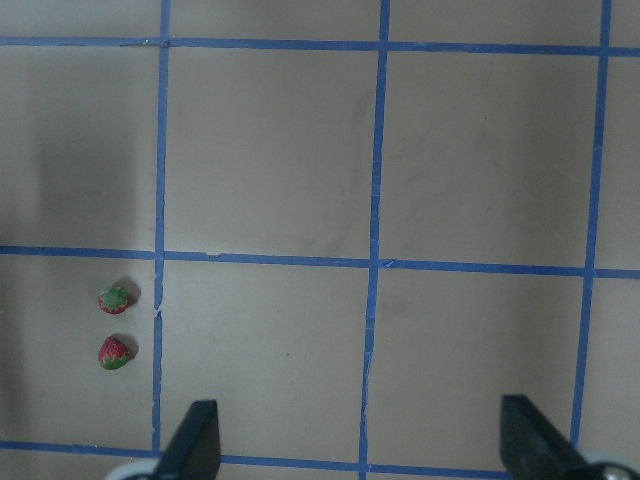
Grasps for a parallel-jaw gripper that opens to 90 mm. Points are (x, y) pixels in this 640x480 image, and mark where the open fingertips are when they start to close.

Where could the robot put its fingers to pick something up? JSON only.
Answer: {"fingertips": [[91, 361], [144, 343]]}

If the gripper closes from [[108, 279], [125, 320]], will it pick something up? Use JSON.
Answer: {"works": true}

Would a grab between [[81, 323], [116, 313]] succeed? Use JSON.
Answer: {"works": false, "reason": "finger_hits_object"}

